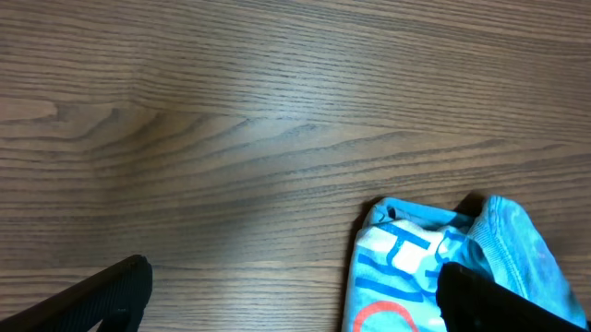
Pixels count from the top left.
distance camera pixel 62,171 Roughly 21.3 cm from the viewpoint.
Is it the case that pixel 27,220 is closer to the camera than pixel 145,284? no
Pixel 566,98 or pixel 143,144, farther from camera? Pixel 566,98 sits farther back.
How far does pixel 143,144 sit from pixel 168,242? About 7.8 cm, straight-line.
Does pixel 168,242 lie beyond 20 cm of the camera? yes
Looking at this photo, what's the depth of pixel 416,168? Roughly 27.0 cm.
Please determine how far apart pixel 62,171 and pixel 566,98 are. It's about 44.6 cm.
